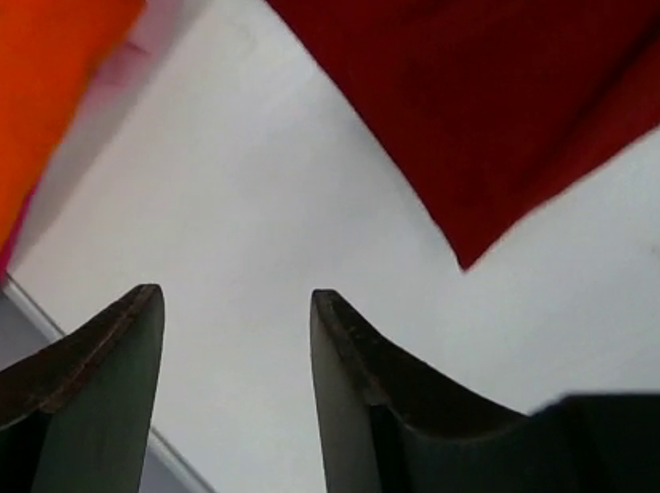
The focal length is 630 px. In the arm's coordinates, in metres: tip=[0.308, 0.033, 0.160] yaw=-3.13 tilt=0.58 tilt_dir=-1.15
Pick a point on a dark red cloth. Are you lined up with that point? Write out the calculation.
Dark red cloth: at (515, 0)
Spot straight below the gripper: (331, 155)
Offset right in the image ≈ 0.069 m
Offset up in the image ≈ 0.067 m
Image right, in the arm's axes = (cos(yaw), sin(yaw)) = (cos(-3.13), sin(-3.13)) = (-1.000, -0.012)
Image up, in the arm's axes = (-sin(yaw), cos(yaw)) = (0.012, -1.000)
Move = offset right × image right + offset up × image up = 0.069 × (-1.000, -0.012) + 0.067 × (0.012, -1.000) = (-0.068, -0.068) m
New position = tip + move = (0.308, 0.033) + (-0.068, -0.068) = (0.240, -0.035) m
Length of the move = √((-0.068)² + (-0.068)²) = 0.096 m
Lined up (within 0.02 m)? 0.096 ≥ 0.02, so no
